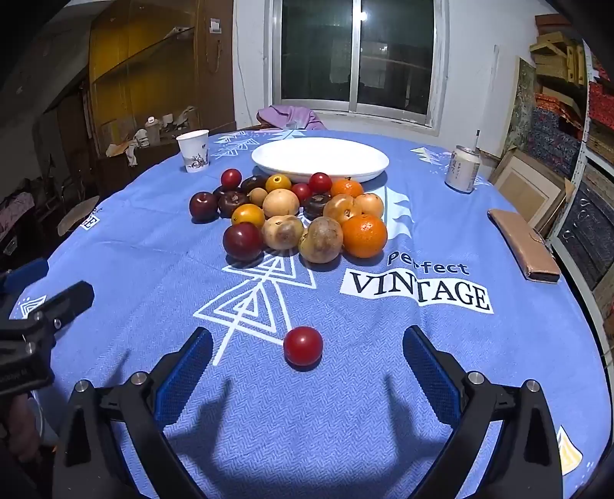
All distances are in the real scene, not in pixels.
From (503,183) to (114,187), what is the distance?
2.658m

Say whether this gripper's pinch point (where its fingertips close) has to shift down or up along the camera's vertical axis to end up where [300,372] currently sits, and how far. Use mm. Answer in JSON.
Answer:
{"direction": "down", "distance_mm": 38}

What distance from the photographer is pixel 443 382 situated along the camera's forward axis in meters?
0.066

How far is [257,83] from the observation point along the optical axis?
1.214 metres

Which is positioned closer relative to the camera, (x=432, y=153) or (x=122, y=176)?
(x=432, y=153)

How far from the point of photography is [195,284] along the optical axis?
0.201m

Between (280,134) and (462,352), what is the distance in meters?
0.701

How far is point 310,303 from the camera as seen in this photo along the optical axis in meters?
0.190

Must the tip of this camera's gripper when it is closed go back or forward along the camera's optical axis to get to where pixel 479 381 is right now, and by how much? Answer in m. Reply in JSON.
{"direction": "back", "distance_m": 0.071}

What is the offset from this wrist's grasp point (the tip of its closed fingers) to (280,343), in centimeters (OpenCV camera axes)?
(-2.1, 2.2, 3.3)

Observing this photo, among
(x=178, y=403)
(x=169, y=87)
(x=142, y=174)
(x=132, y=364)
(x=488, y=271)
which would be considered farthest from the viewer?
(x=169, y=87)

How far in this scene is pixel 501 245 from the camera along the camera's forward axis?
10.47 inches

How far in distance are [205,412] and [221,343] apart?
5.4 centimetres

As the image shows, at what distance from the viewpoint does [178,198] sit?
0.337 meters

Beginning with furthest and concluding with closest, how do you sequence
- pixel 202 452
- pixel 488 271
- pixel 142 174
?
pixel 142 174 → pixel 488 271 → pixel 202 452

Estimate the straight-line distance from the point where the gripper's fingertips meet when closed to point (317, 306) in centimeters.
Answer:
5.9

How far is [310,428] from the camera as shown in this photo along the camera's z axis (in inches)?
4.61

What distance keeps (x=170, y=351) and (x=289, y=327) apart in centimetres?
9.6

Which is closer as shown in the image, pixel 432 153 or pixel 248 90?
pixel 432 153

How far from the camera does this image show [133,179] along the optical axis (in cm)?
118.2

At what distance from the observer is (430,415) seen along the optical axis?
0.381 feet

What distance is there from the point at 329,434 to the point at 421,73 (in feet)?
5.878

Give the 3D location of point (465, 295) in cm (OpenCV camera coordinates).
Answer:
(15.2, 3.2, 19.1)

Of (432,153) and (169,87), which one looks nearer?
(432,153)

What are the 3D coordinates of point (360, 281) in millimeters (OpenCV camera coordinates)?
(48, 18, 212)

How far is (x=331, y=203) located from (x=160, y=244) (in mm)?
210

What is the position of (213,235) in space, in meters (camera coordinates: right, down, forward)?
(-0.112, -0.031, 0.261)
